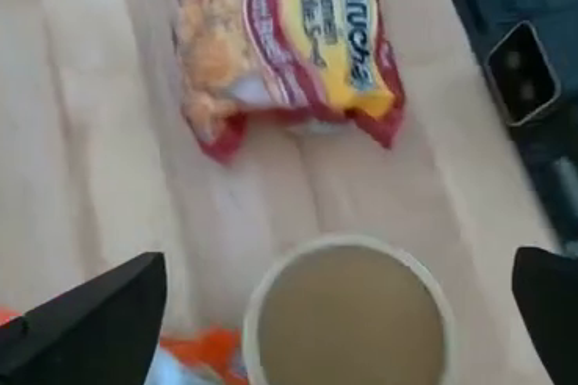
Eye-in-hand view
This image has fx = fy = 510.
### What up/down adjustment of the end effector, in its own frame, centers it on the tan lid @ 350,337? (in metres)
0.027 m down

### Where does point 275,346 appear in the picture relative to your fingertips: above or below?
below

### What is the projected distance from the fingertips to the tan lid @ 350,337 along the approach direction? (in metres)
approximately 0.011 m

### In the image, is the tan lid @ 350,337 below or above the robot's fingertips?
below

